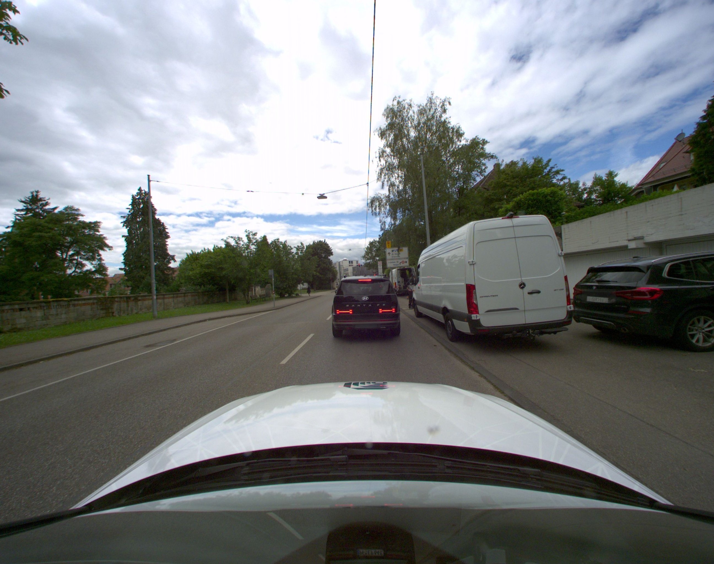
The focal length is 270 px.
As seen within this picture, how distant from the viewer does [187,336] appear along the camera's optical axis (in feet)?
32.1

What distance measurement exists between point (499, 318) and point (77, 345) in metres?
12.5

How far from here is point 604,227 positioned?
1020cm

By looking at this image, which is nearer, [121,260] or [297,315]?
[297,315]

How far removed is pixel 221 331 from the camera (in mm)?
10087

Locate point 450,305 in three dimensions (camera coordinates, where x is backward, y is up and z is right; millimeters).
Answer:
(-6281, -582, 2071)

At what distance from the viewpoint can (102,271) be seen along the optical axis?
43.0 metres

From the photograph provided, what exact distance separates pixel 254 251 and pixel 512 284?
24486mm

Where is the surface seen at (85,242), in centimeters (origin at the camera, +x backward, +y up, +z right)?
(-3832, 538, -3965)

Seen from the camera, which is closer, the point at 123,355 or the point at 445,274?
the point at 445,274

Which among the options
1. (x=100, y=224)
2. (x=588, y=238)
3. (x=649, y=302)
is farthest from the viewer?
(x=100, y=224)

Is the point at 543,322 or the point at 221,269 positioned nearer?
the point at 543,322

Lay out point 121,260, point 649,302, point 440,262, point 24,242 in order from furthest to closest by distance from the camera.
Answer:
point 121,260 > point 24,242 > point 440,262 > point 649,302

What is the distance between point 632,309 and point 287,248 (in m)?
33.5

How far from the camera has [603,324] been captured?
16.6 ft

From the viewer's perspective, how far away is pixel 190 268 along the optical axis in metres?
29.7

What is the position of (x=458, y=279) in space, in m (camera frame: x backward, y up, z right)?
(-5.64, 0.01, 2.04)

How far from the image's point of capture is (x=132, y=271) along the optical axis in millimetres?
44277

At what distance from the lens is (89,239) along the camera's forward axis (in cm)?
3951

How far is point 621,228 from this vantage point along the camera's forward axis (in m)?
9.54

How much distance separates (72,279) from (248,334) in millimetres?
46923

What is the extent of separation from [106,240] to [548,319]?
5964cm

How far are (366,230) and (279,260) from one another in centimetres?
1301
